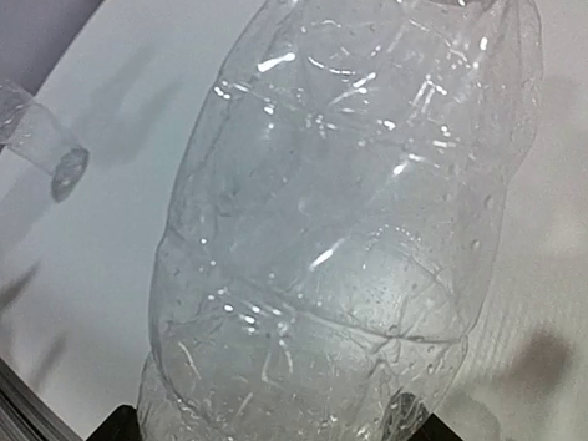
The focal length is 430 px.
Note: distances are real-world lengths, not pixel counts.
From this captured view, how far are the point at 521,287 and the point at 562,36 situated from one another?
220 mm

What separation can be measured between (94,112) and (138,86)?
7.9cm

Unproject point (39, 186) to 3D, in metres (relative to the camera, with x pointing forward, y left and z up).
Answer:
(0.506, 0.343, 0.044)

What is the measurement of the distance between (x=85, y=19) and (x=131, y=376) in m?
0.751

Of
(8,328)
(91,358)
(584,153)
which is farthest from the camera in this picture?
(8,328)

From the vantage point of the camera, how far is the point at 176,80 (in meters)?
0.479

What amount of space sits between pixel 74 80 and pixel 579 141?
670mm

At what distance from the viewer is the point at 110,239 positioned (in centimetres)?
40.8

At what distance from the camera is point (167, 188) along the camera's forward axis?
40.5cm

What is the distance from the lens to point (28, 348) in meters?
0.391

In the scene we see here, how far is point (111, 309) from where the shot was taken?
369 mm

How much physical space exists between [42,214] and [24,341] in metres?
0.165

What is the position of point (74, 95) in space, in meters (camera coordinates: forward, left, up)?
(0.572, 0.332, 0.191)

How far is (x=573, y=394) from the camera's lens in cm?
20.4

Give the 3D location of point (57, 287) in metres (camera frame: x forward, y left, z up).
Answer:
(0.410, 0.253, -0.075)

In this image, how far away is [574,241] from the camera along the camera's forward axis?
239 mm

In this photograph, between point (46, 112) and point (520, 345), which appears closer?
point (520, 345)

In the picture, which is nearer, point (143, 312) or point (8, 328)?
point (143, 312)

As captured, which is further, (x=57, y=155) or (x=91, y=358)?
(x=57, y=155)

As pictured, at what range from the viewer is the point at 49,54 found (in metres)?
0.698

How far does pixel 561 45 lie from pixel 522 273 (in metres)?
0.199

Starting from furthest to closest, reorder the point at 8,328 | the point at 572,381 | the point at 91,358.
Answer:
the point at 8,328 > the point at 91,358 > the point at 572,381

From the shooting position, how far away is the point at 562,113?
0.897 feet
